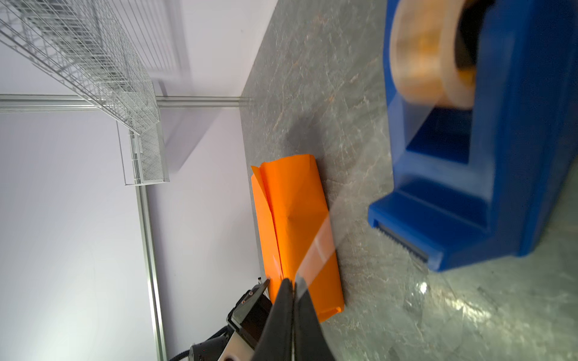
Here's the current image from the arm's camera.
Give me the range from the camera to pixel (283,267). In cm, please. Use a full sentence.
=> Looking through the camera, pixel (283,267) is about 25.6 centimetres away.
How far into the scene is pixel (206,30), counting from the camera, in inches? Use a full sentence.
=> Measured from the camera, pixel (206,30) is 18.1 inches away.
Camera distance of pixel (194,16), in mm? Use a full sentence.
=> Seen from the camera, pixel (194,16) lies at a depth of 420 millimetres.
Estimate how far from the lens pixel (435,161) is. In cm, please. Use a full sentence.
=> Along the camera's viewing axis, pixel (435,161) is 9.5 centimetres out.
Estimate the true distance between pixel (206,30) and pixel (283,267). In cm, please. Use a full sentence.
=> The segment joining pixel (206,30) and pixel (283,267) has a length of 49.9 centimetres.
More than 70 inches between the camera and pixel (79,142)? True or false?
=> False
